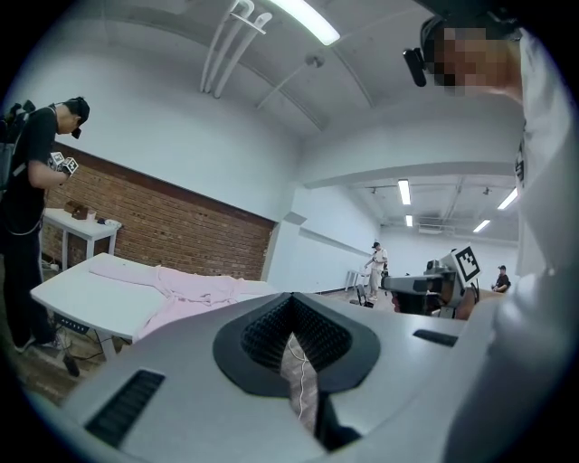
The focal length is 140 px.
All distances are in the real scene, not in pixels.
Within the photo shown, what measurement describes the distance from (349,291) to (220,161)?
16.295ft

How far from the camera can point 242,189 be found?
1781 millimetres

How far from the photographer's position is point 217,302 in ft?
1.821

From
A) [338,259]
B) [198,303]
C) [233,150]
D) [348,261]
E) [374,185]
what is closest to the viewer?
[198,303]

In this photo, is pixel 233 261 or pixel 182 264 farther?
pixel 233 261

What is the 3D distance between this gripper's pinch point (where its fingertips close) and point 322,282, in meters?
3.638

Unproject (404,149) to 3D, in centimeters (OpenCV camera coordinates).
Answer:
(122.2, -83.7, 108.1)

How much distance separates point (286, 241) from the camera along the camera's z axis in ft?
7.411

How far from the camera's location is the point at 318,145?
210.1 cm

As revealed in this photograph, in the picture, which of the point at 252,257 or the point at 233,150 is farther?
the point at 252,257

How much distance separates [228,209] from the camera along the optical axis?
5.926ft

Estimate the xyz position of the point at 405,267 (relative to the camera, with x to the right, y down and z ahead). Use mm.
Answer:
(4767, 1620, 4538)

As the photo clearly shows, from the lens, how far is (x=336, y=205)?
10.974 ft

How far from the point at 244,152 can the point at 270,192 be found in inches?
27.31

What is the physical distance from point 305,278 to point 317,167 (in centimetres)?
226.6

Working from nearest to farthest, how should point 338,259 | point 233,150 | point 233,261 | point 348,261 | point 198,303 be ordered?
point 198,303 → point 233,150 → point 233,261 → point 338,259 → point 348,261

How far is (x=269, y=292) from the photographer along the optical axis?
0.906 metres

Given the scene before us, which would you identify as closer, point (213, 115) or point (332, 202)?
point (213, 115)

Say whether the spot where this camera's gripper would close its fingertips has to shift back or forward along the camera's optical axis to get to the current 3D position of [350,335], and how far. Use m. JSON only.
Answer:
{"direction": "back", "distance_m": 0.062}

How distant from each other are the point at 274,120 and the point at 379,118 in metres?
1.630

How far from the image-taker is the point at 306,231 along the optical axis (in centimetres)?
283.5

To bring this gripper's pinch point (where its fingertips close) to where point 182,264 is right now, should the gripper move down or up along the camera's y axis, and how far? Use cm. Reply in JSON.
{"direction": "down", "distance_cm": 41.0}

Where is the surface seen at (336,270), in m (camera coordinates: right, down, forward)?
(1.379, 1.261, 3.802)

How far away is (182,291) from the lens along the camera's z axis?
519mm

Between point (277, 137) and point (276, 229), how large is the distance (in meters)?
1.565

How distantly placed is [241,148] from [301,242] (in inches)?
79.12

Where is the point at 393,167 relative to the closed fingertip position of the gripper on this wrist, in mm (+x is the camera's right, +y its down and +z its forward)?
(1086, -696, 1072)
